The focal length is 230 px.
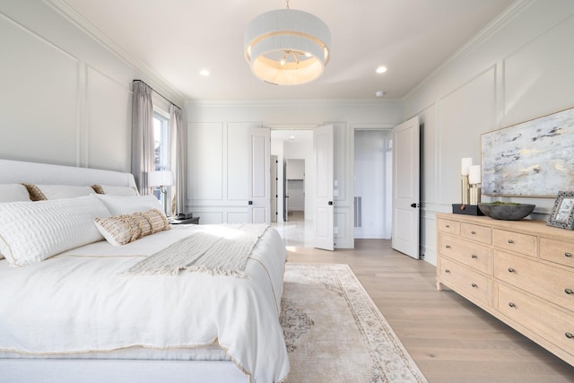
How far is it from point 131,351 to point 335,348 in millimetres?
1321

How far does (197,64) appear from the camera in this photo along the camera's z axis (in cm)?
333

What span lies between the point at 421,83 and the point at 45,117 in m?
4.91

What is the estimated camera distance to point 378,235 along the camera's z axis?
18.1 feet

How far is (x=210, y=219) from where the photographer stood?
15.7ft

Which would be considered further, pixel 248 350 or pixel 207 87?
pixel 207 87

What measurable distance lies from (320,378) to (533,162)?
2478 mm

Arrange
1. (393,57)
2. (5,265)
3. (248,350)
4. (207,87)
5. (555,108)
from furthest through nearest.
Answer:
1. (207,87)
2. (393,57)
3. (555,108)
4. (5,265)
5. (248,350)

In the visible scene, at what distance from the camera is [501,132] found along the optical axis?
2.37m

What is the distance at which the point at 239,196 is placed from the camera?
15.6 feet

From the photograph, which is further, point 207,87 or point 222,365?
point 207,87

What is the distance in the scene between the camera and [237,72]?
3533 millimetres

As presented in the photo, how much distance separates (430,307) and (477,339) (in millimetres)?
488

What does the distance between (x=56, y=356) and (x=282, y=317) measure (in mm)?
1505

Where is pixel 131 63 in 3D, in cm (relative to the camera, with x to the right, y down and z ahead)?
(-210, -173, 317)

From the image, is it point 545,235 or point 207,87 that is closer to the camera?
point 545,235

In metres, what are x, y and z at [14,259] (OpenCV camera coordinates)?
(-1.42, 0.36, 1.22)

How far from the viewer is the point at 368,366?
1.56 metres

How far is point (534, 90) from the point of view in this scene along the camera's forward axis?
2.10 m

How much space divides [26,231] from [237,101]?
3.97m

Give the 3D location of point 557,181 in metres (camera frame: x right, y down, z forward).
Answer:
(2.14, -0.08, 1.85)

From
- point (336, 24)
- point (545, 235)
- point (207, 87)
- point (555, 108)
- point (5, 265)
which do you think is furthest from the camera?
point (207, 87)

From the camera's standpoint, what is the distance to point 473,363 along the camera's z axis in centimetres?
160
